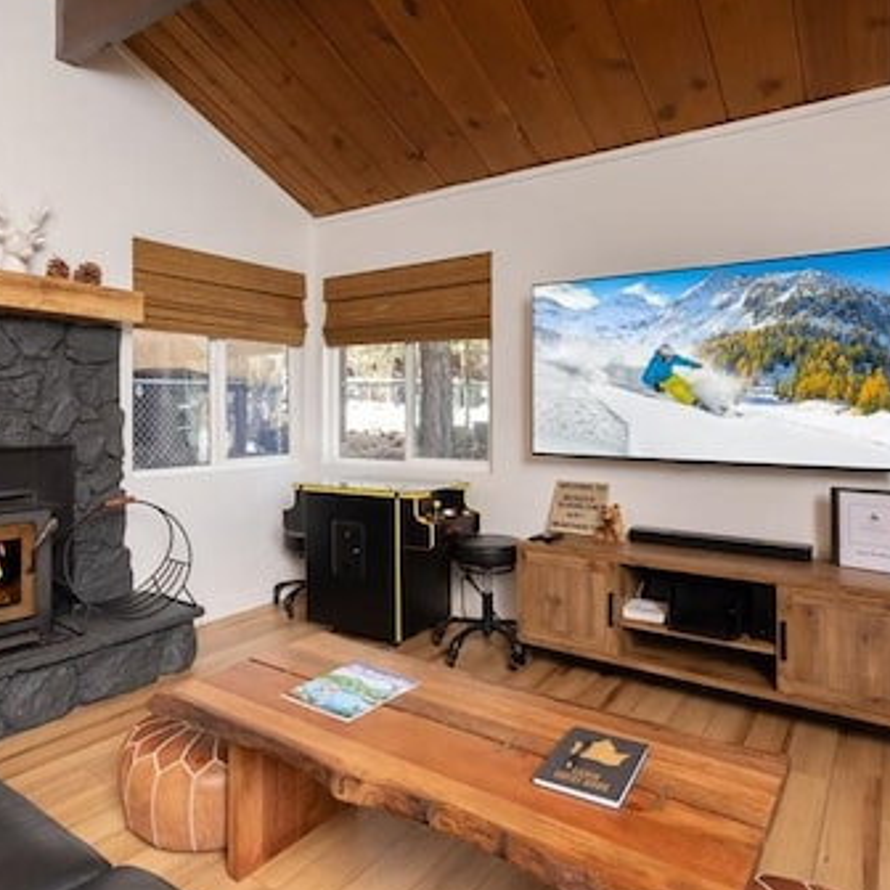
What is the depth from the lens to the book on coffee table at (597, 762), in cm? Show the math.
Opposite edges: (547, 755), (636, 782)
Physical size parallel to the image plane ≈ 18.5 cm
Apparent size = √((636 - 547)² + (782 - 755)²) = 93 px
Focal length ≈ 660 px
Depth = focal length · physical size / apparent size = 660 · 18.5 / 93 = 131.3 cm
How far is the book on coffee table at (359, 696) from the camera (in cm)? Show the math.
Opposite edges: (287, 697), (416, 683)
Physical size parallel to the image plane ≈ 32.7 cm
Apparent size = √((416 - 287)² + (697 - 683)²) = 130 px
Depth = focal length · physical size / apparent size = 660 · 32.7 / 130 = 166.0 cm
